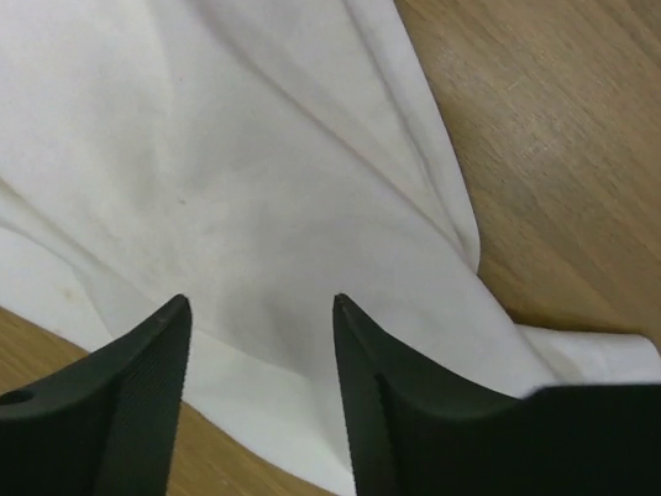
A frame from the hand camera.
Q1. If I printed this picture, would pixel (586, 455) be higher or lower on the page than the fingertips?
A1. lower

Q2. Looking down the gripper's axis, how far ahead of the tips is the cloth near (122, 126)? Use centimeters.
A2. 5.8

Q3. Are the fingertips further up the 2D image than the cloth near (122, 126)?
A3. no

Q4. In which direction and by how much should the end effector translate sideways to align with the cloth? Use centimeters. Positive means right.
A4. -4.8

